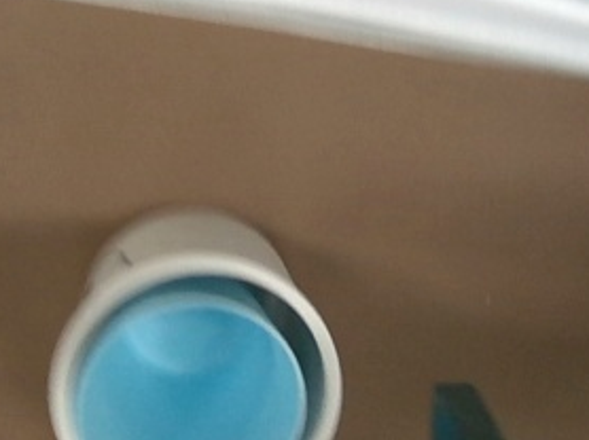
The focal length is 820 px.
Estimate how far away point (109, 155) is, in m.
0.33
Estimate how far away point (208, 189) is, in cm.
33.9
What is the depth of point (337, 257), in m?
0.35
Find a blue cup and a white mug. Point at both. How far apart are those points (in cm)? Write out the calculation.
Blue cup: at (189, 405), depth ~ 31.0 cm
White mug: at (185, 233), depth ~ 29.8 cm
Difference across the image ~ 6.7 cm
Depth difference = 31.0 - 29.8 = 1.2 cm
Straight-line distance = sqrt(difference across the image**2 + depth difference**2) = sqrt(6.7**2 + 1.2**2) = 6.8 cm
